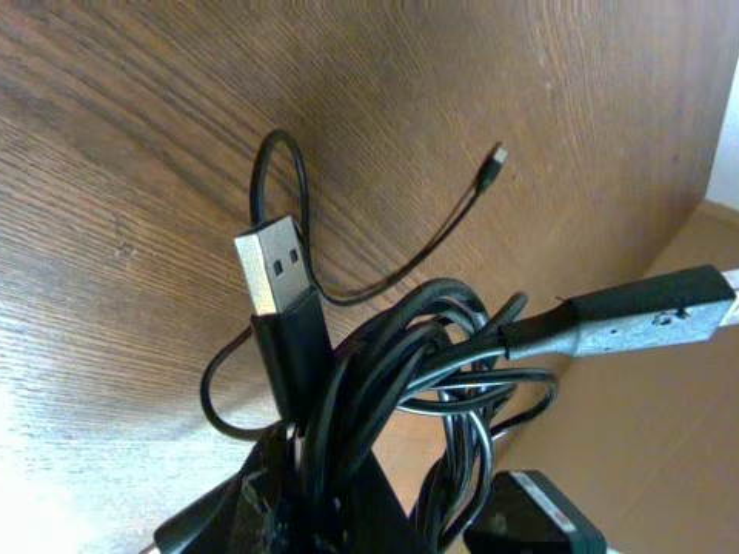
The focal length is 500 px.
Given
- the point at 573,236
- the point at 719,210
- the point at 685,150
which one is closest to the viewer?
the point at 573,236

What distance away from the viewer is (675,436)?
792mm

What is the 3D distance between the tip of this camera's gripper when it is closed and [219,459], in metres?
0.211

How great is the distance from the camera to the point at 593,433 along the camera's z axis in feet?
2.758

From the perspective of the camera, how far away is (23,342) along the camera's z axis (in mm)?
160

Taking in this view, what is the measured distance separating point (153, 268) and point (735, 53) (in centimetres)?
62.2

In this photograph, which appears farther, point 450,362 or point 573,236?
point 573,236

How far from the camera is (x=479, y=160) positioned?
0.998 ft

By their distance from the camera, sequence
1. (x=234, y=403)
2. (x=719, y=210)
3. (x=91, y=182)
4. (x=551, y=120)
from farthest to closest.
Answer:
(x=719, y=210), (x=551, y=120), (x=234, y=403), (x=91, y=182)

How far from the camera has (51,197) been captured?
0.468 ft

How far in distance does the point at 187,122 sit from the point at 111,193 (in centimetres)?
3.4

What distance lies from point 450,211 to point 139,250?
0.193 m

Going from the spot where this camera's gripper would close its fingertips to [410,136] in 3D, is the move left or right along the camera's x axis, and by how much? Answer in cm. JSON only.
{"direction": "right", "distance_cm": 2.9}

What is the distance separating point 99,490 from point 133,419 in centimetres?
4.3

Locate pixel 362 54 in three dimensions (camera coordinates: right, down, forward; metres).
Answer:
(-0.003, -0.089, 0.200)

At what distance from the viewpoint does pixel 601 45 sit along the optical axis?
13.15 inches

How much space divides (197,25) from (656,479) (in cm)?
88.4

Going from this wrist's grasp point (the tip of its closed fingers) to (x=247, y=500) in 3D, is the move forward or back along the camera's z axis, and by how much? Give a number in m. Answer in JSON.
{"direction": "back", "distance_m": 0.030}

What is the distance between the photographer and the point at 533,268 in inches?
18.46

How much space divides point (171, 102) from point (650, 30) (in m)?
0.362

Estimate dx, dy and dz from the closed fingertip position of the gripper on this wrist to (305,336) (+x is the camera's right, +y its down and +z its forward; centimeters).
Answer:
(-0.3, -2.3, 0.1)

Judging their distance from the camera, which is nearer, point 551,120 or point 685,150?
point 551,120

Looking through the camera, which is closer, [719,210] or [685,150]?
[685,150]

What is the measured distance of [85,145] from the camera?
0.467 feet

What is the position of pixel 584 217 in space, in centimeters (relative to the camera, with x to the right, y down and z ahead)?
(20.1, -5.6, 49.0)

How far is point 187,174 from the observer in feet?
0.562

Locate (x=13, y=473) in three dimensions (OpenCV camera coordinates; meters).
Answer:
(-0.141, 0.078, 0.184)
